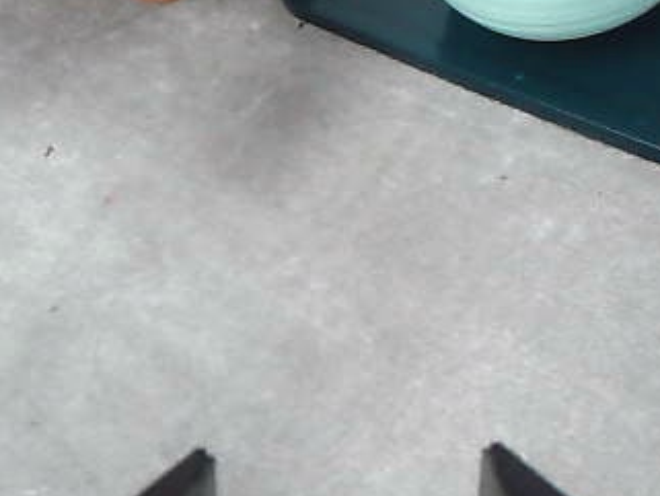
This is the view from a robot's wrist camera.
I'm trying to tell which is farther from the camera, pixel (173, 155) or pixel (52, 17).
pixel (52, 17)
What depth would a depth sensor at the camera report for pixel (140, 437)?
~33.0 cm
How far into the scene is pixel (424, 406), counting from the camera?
~30.6 cm
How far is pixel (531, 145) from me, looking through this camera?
~33.9 cm
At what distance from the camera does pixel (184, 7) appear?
~42.2 cm
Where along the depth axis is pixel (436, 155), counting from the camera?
~34.9 cm
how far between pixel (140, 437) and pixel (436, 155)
~15.0 cm
